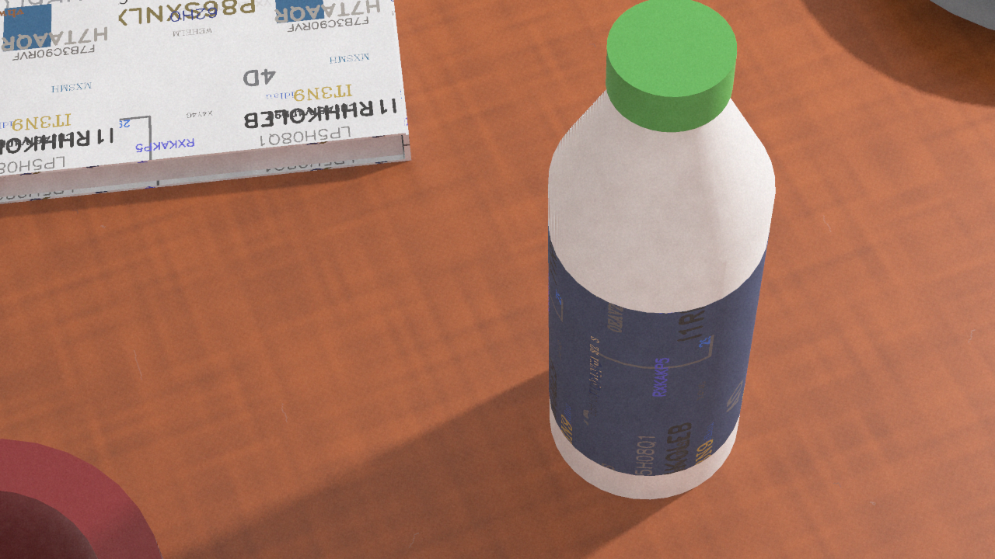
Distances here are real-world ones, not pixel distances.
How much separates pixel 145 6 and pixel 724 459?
25.6cm

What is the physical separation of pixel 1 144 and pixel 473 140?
6.12 inches

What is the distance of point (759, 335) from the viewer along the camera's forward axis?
1.976 ft

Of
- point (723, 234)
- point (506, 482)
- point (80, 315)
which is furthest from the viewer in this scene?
point (80, 315)

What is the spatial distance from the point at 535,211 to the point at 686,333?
0.475ft

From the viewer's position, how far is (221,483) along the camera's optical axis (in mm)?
578

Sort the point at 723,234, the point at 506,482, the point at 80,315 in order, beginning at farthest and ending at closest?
the point at 80,315
the point at 506,482
the point at 723,234

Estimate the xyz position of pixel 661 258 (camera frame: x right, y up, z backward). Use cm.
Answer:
(4.0, 0.5, -47.0)

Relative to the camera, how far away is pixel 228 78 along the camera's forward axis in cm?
64.6

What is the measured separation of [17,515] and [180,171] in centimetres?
14.6

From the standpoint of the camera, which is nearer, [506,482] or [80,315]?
[506,482]

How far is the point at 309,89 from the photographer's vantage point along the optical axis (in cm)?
64.2

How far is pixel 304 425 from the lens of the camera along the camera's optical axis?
58.8 cm

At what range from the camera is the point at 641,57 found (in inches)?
17.43

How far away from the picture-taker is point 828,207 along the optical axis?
0.629 m

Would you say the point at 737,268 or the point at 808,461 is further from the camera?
the point at 808,461

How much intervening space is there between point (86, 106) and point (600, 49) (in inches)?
6.92

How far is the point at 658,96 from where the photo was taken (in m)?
0.437

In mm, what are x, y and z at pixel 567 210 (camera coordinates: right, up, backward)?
(17, 17, -479)

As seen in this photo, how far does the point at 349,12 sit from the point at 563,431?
180mm

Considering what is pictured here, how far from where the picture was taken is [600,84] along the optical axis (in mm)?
660

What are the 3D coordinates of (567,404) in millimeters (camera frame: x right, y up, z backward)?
(20, -36, -550)
